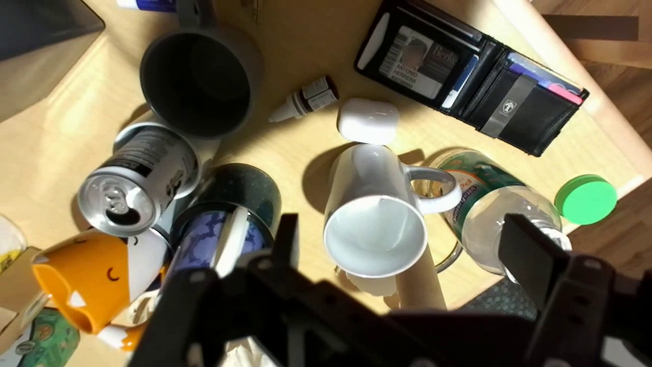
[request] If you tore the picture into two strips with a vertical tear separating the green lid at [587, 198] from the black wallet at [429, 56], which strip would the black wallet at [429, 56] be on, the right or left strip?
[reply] left
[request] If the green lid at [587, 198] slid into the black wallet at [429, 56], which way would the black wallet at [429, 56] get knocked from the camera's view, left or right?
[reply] left
